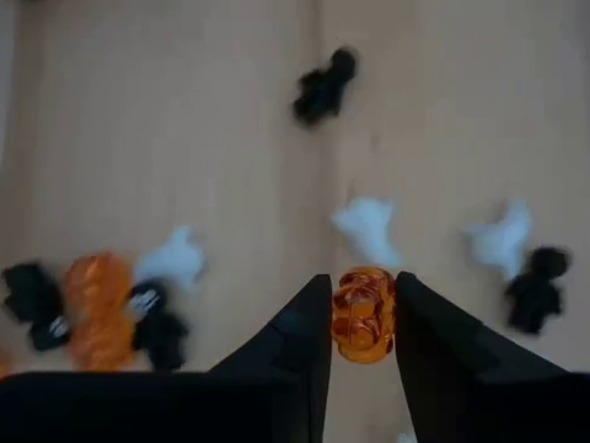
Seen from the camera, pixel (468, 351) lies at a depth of 6 centimeters.
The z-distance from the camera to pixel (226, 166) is 17 centimeters.
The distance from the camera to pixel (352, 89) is 17 centimeters.
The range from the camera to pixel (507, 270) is 15 centimeters.
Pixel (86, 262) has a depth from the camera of 16 centimeters.
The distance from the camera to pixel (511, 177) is 16 centimeters.
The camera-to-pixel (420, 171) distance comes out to 17 centimeters.
